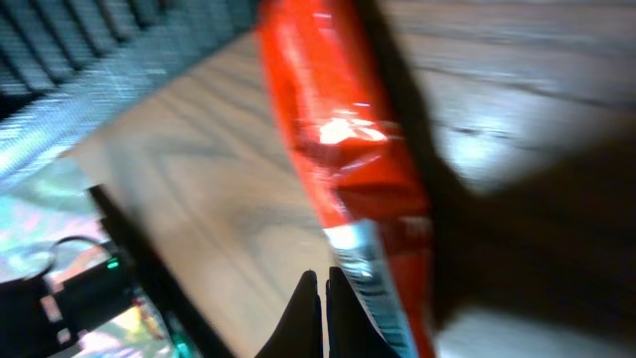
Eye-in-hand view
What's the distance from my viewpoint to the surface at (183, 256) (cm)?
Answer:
About 25.3 cm.
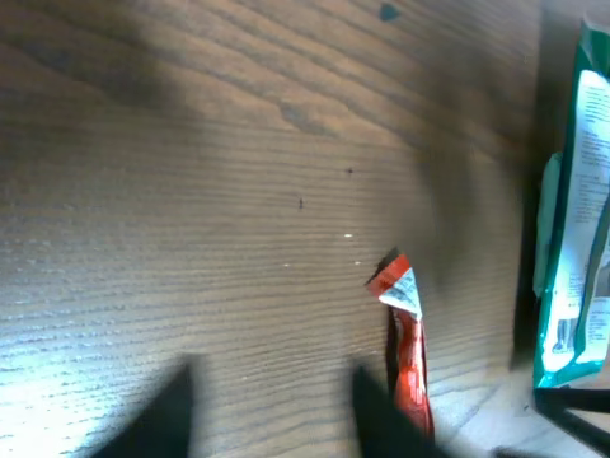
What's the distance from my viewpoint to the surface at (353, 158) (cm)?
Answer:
About 23.6 cm.
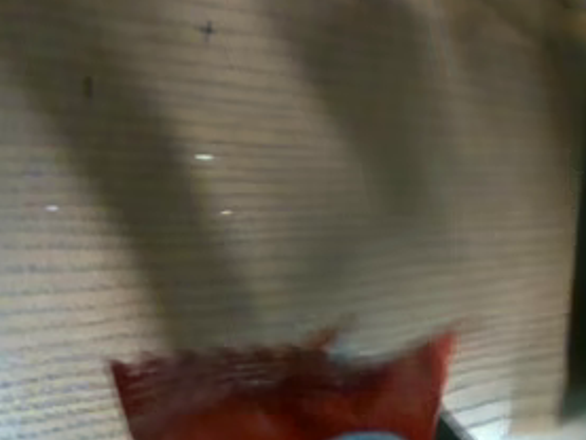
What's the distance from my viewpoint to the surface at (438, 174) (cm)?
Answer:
About 25.9 cm.
